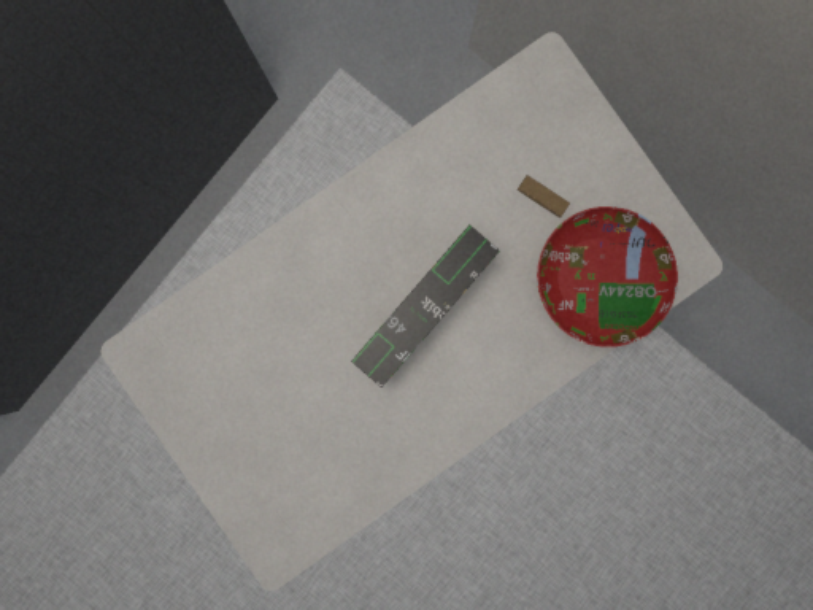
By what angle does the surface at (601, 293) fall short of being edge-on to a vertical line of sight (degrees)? 90
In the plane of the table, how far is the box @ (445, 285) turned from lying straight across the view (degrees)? 49
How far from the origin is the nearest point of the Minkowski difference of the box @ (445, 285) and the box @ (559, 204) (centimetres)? 8
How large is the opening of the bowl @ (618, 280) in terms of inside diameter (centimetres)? 15
